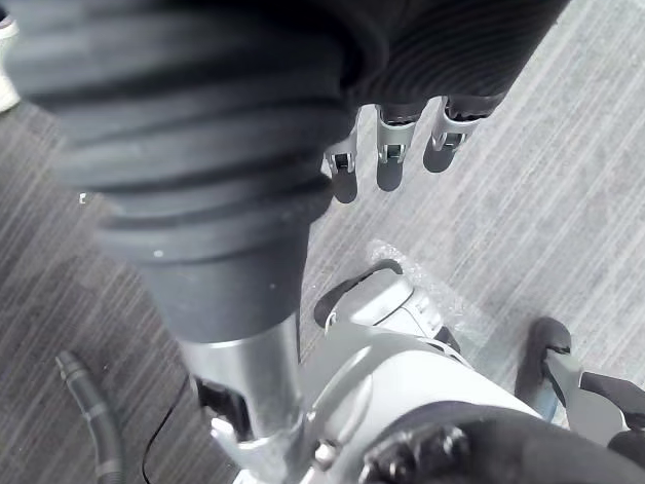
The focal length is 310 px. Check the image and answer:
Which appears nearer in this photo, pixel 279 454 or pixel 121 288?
pixel 279 454

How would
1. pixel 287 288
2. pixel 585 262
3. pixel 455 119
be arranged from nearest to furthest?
pixel 287 288 → pixel 455 119 → pixel 585 262

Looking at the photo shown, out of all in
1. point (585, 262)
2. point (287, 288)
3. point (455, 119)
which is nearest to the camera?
point (287, 288)

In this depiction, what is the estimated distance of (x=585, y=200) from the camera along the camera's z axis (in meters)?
0.626

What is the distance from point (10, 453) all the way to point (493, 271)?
3.620 feet

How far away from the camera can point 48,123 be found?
2.216ft

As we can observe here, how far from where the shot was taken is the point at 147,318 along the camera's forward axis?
644 mm

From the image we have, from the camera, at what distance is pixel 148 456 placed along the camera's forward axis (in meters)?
0.632

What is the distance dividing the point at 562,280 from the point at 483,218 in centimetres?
19.7

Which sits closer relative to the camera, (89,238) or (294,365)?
(294,365)

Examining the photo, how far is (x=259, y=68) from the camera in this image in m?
0.040

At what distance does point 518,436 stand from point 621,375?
2.582ft

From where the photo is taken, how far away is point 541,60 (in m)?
0.636

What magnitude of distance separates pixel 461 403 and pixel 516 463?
0.034m

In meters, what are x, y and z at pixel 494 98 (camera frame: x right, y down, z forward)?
(0.053, -0.044, 0.098)

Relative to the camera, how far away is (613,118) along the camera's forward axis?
0.631m

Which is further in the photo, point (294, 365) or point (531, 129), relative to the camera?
point (531, 129)

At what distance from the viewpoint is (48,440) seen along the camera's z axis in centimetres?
62.7

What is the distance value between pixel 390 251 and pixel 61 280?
70.5 cm

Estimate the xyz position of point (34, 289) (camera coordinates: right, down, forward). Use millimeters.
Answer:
(-625, 103, 651)

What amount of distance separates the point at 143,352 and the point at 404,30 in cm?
75.3

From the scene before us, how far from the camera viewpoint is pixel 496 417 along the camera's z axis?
0.300 feet

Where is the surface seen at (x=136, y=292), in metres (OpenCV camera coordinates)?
(-0.396, 0.108, 0.647)
